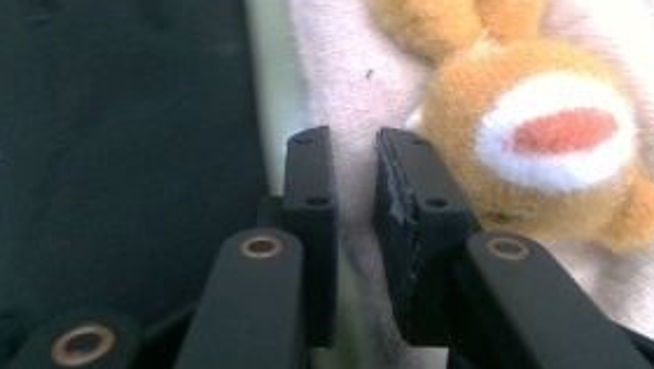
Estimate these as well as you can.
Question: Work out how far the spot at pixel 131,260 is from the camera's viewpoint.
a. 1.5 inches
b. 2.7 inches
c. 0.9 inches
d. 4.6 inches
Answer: d

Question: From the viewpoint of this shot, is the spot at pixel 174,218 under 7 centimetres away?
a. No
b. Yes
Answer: a

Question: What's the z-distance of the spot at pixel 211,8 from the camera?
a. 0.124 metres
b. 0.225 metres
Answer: a

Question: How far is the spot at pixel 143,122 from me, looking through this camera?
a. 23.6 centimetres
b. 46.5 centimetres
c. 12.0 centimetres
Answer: c

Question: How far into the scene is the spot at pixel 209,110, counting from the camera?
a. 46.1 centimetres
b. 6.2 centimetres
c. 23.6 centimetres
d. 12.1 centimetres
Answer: d

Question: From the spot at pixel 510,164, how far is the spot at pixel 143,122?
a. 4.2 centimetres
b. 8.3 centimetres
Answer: b

